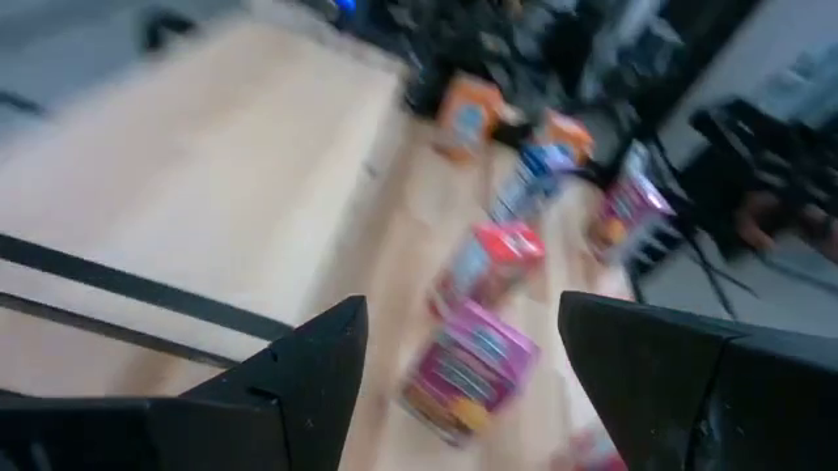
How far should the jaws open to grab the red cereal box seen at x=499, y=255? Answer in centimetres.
The red cereal box seen at x=499, y=255: about 6.4 centimetres.

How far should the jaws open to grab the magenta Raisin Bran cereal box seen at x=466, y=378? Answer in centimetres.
The magenta Raisin Bran cereal box seen at x=466, y=378: about 7.0 centimetres.

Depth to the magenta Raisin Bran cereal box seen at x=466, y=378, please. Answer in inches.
Its depth is about 12.4 inches.

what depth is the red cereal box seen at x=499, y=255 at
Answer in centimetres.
Approximately 38.6 centimetres.

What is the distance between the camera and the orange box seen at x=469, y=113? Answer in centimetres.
The camera is 69.5 centimetres from the orange box seen at x=469, y=113.

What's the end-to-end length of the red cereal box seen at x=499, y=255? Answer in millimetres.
around 132 millimetres

